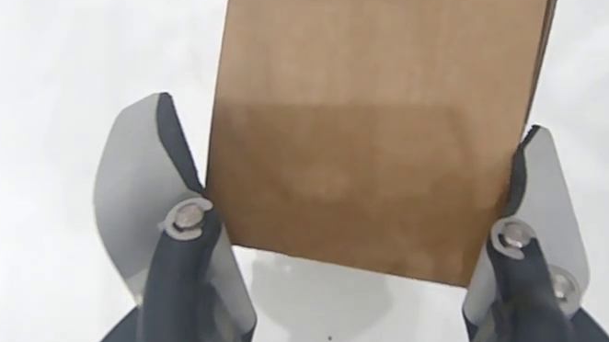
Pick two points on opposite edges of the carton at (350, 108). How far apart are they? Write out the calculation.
True size ≈ 7.7 cm
Endpoints: (216, 90), (522, 133)
Size in pixels = √((522 - 216)² + (133 - 90)²) = 309 px
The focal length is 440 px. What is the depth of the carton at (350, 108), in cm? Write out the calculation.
Depth = focal length × true size / size in pixels = 440 × 7.7 / 309 = 11.0 cm
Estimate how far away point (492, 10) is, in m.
0.108
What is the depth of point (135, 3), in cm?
21.4
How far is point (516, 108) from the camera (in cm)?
10.8
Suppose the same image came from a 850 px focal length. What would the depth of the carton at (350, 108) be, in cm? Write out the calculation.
Depth = focal length × true size / size in pixels = 850 × 7.7 / 309 = 21.2 cm
